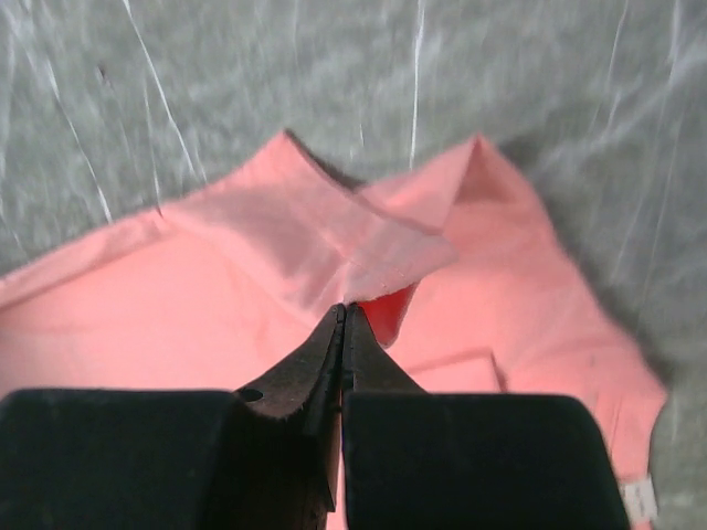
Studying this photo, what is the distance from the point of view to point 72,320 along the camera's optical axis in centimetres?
38.7

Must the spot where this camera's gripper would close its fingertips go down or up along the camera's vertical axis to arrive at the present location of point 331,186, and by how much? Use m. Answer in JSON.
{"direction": "up", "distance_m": 0.065}

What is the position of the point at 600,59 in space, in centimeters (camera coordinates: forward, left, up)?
(20.1, -11.1, 9.5)

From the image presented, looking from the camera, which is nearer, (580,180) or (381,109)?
(580,180)

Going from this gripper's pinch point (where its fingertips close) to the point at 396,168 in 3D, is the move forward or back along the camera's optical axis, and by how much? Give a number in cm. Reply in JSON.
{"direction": "forward", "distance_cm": 10.0}

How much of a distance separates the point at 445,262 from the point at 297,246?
3.61 inches

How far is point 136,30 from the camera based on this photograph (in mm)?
302

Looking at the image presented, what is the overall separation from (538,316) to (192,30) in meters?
0.280

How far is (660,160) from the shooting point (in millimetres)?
199

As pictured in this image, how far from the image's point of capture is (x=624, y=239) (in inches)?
8.31

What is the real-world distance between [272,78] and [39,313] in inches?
12.71

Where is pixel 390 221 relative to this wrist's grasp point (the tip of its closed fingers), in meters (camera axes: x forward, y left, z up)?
(0.095, -0.021, 0.042)

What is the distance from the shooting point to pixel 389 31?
23.6 centimetres

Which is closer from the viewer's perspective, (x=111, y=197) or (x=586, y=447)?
(x=586, y=447)

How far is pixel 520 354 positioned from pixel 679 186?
11.2 cm

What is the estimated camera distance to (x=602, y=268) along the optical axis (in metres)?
0.217

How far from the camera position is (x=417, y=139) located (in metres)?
0.241

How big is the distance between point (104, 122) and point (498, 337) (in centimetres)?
32.5

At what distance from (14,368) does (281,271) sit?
0.357 meters

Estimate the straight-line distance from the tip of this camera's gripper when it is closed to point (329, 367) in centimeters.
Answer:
5.7

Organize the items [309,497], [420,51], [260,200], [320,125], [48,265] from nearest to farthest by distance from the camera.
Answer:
[309,497], [420,51], [320,125], [260,200], [48,265]

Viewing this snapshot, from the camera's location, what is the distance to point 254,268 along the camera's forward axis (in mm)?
275

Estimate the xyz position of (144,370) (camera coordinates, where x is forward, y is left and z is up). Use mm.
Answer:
(363, 183, -90)

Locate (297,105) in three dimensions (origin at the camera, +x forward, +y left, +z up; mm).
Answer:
(265, 40, 96)

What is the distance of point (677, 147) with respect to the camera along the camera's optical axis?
19.6 cm

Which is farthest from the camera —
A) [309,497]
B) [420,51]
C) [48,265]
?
[48,265]

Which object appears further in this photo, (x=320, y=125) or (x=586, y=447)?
(x=320, y=125)
